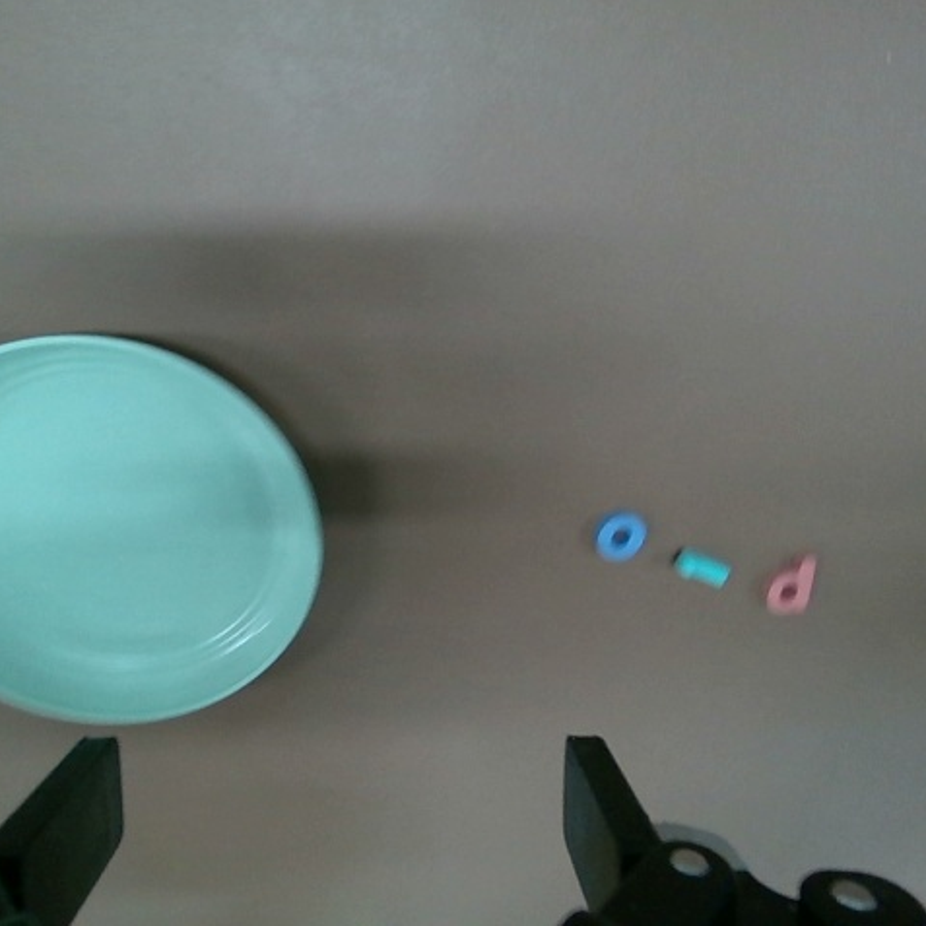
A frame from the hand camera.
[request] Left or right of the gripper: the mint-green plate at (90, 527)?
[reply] Left
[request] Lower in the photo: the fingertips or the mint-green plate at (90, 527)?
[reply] The fingertips
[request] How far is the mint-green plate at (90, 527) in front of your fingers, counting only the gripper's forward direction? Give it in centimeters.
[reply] 20.0 cm
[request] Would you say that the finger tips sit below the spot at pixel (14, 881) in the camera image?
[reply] No
